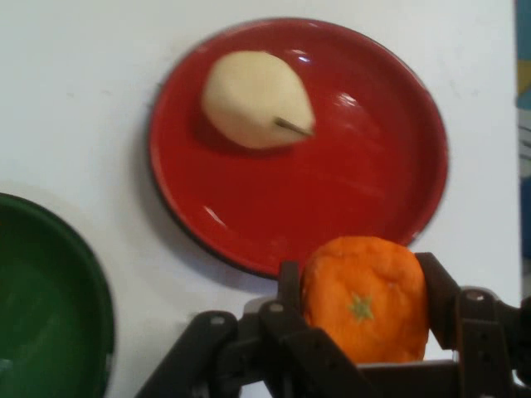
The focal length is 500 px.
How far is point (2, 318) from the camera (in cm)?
34.8
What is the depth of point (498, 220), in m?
0.435
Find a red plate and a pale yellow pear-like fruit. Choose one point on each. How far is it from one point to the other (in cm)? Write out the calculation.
Red plate: pixel (364, 183), depth ≈ 42.5 cm
Pale yellow pear-like fruit: pixel (254, 99), depth ≈ 37.8 cm
Difference in the image plane ≈ 11.1 cm
Depth difference = 42.5 - 37.8 = 4.7 cm
Total distance = √(difference in the image plane² + depth difference²) = √(11.1² + 4.7²) = 12.1 cm
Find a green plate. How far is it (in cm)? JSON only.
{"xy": [51, 281], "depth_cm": 35.8}
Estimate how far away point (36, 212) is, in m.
0.350
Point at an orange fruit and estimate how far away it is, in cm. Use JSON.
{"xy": [364, 298], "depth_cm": 15.7}
